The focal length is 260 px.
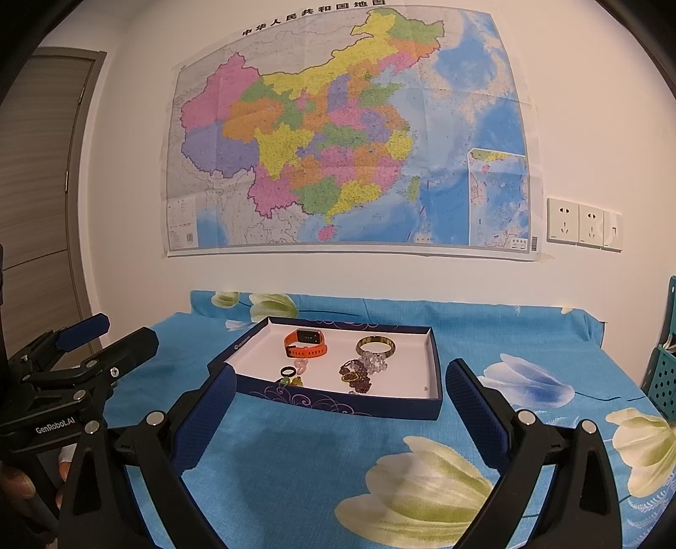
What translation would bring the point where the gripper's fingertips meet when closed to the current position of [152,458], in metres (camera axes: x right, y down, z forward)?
(-0.051, 0.008, -0.085)

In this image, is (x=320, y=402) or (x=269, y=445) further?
(x=320, y=402)

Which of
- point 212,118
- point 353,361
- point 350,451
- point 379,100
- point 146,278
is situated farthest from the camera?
point 146,278

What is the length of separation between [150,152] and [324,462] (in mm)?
932

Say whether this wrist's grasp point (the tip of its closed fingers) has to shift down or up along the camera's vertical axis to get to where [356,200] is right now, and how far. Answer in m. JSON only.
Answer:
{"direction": "up", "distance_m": 0.212}

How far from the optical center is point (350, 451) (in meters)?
0.219

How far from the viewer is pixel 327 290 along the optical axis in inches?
21.34

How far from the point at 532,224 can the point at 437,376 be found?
363 millimetres

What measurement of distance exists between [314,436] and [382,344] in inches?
8.55

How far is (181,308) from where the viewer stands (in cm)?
68.6

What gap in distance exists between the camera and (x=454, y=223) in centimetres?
44.0

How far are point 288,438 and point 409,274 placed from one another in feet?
1.202

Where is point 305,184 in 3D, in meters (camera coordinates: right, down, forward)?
(-0.070, -0.218, 0.491)

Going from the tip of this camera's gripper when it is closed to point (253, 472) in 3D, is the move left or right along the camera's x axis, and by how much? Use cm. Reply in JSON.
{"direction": "left", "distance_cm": 8.2}

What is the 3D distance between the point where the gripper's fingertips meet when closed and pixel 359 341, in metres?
0.311

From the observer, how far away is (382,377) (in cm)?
33.5

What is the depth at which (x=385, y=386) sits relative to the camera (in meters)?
0.317

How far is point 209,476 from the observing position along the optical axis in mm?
175

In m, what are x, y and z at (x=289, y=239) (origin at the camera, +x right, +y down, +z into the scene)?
(-0.106, -0.112, 0.534)

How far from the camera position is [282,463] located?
0.664 feet

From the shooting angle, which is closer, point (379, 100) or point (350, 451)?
point (350, 451)

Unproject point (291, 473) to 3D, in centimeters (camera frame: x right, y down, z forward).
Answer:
(-4.4, 16.5, 19.2)

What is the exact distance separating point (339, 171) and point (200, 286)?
47.2 cm

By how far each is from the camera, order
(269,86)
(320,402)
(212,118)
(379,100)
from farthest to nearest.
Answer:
(212,118), (269,86), (379,100), (320,402)

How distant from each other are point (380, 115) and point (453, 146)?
0.497 ft

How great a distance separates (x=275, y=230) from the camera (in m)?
0.537

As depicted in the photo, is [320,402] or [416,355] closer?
[320,402]
